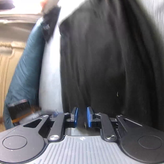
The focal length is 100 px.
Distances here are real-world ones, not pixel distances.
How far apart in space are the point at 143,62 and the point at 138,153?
4.66 inches

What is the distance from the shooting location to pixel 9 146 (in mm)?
38

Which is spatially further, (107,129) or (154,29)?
(154,29)

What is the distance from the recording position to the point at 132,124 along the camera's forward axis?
0.072 metres

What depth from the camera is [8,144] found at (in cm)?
4.0

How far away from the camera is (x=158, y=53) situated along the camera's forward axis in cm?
9.6

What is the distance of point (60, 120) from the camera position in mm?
78

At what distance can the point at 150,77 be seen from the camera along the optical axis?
108 millimetres

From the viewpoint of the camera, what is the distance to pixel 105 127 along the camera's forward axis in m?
0.069

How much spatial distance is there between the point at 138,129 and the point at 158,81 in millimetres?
75

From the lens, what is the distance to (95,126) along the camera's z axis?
0.090 meters

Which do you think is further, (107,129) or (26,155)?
(107,129)

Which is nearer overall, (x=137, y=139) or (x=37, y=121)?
(x=137, y=139)

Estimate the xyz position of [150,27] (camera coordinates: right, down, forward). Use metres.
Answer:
(0.100, -0.082, 0.100)

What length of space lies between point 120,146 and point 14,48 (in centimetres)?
155.4

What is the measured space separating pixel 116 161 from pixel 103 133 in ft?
0.086

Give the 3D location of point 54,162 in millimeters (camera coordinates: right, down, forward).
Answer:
(-14, 41, 35)
